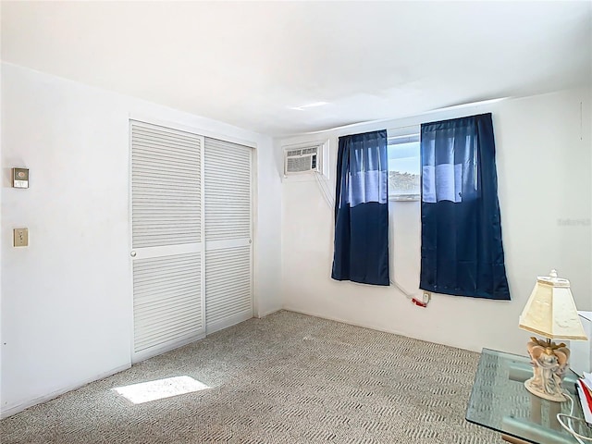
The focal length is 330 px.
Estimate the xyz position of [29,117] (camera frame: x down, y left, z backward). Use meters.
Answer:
(-0.69, 1.75, -2.17)

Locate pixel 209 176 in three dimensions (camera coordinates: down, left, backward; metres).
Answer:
(-0.48, 0.91, -3.49)

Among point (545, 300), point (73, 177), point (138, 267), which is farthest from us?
point (138, 267)

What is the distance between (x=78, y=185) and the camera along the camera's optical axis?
2.42m

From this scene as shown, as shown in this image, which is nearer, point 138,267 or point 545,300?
point 545,300

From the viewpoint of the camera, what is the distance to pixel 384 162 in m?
3.46

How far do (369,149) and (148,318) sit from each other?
8.92 ft

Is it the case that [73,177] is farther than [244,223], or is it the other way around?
[244,223]

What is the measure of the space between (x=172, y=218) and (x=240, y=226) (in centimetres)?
95

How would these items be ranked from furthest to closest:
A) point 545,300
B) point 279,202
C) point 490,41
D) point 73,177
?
point 279,202 > point 73,177 > point 490,41 > point 545,300

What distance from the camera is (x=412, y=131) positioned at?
3348mm

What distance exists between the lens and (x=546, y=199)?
2715 millimetres

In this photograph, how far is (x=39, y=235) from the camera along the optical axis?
2223mm

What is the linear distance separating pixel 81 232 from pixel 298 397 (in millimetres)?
1965

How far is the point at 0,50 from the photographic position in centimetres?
193

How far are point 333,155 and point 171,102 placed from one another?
1850mm

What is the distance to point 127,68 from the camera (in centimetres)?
217

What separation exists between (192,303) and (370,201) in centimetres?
212

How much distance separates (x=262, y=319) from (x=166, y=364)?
4.53 ft

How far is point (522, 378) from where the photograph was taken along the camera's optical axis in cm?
174

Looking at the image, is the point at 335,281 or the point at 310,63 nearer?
the point at 310,63

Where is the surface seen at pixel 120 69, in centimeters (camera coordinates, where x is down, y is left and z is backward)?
(-101, 116, -219)

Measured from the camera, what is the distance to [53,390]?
2.29 m
